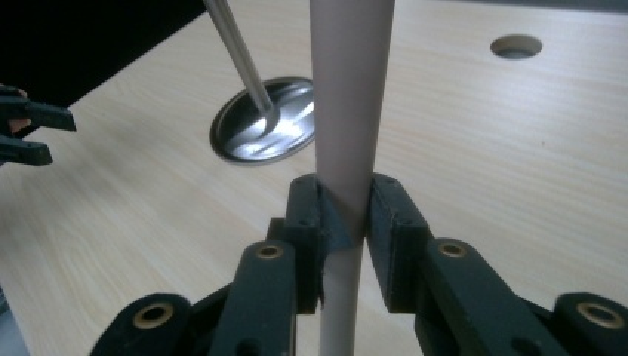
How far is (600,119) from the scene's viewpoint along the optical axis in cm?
27.3

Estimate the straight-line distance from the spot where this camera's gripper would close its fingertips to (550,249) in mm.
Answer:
192

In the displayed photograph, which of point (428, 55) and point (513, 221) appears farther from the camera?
point (428, 55)

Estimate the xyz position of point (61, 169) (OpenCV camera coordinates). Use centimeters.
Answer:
(-32.4, -1.2, 41.2)

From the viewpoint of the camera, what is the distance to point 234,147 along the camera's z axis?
0.352 m

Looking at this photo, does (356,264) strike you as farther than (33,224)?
No

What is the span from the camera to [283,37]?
483 mm

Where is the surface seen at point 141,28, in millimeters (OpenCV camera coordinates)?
(-348, -305, 648)

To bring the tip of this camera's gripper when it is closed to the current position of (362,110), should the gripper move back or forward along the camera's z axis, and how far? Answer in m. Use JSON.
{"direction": "back", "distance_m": 0.043}

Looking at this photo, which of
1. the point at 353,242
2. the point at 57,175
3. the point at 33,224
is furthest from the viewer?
the point at 57,175

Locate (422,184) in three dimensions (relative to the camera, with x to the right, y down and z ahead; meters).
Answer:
(0.094, 0.005, 0.275)

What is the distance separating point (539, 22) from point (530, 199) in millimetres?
251

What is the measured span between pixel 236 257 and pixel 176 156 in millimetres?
166

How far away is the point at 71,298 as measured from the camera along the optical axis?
0.945ft

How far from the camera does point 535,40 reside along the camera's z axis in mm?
355

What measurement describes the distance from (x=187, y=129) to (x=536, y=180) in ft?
1.218

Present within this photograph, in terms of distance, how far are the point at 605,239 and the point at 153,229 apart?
36.8 cm

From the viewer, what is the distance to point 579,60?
319mm

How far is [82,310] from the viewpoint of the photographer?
0.911ft

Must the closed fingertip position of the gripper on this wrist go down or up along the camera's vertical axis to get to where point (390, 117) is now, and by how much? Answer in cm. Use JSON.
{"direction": "up", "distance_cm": 7.1}

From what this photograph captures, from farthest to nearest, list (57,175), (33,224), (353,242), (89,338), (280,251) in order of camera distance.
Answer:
(57,175) → (33,224) → (89,338) → (353,242) → (280,251)

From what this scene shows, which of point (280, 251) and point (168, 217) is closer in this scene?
point (280, 251)

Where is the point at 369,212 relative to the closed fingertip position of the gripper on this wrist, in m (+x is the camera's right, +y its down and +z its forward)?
(0.008, 0.002, -0.018)

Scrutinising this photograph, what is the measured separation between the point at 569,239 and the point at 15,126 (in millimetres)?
507

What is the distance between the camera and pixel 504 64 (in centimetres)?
34.1

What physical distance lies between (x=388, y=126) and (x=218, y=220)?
0.625 ft

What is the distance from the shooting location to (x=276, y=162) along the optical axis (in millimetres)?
330
